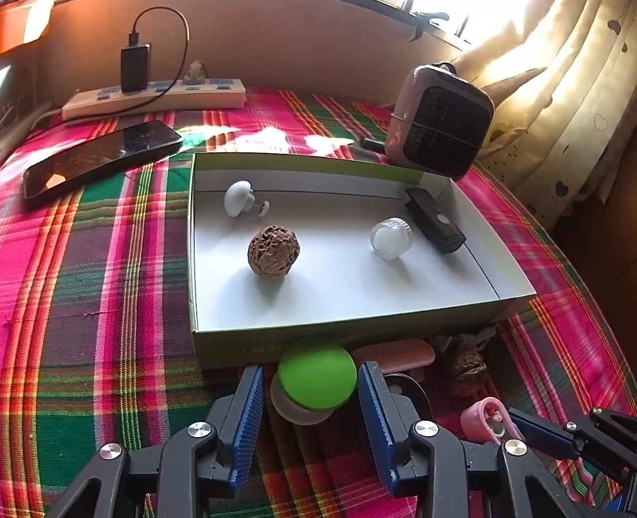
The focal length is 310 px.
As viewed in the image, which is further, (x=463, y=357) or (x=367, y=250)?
(x=367, y=250)

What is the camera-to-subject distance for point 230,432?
0.237 feet

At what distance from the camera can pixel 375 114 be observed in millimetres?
508

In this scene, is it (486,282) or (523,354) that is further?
(486,282)

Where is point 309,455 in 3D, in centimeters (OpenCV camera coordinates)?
(-0.4, 8.9, 11.8)

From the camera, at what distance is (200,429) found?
0.07 metres

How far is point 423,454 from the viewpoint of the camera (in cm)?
6.6

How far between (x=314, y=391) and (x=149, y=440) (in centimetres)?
7.9

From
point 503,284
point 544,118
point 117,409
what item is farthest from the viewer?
point 544,118

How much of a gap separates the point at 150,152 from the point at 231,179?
93mm

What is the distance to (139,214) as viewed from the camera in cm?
19.2

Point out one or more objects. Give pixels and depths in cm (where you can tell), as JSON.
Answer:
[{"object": "white knob", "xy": [239, 197], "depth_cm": 19.6}, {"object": "phone", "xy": [103, 157], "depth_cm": 21.4}, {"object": "curtain", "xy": [584, 80]}, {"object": "power strip", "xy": [179, 98], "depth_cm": 32.5}, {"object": "clear round jar", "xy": [390, 237]}, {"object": "green-lidded round tin", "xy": [317, 377], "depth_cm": 11.5}]

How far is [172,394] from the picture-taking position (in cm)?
12.0

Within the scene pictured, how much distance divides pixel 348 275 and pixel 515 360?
0.491 ft

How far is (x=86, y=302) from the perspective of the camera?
13.6 centimetres

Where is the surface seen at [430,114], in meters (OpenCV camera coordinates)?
(0.121, -0.160, 0.293)

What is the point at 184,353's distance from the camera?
137 millimetres

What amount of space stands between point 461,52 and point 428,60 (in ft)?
0.25
